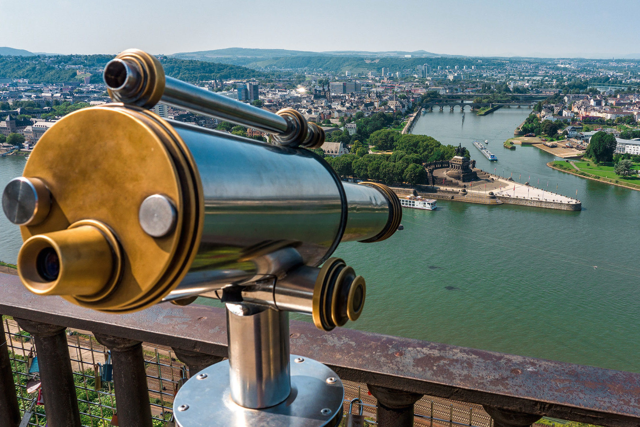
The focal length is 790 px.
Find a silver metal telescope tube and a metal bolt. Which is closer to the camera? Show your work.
Silver metal telescope tube: at (270, 209), depth: about 106.7 cm
Metal bolt: at (157, 215), depth: about 89.0 cm
Compare the depths: 89.0 < 106.7
Answer: metal bolt
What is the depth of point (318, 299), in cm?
106.7
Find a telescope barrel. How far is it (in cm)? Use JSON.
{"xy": [195, 210], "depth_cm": 89.5}
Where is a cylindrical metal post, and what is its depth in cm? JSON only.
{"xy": [258, 355], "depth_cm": 116.1}
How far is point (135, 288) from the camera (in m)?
0.913
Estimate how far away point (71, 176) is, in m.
0.953
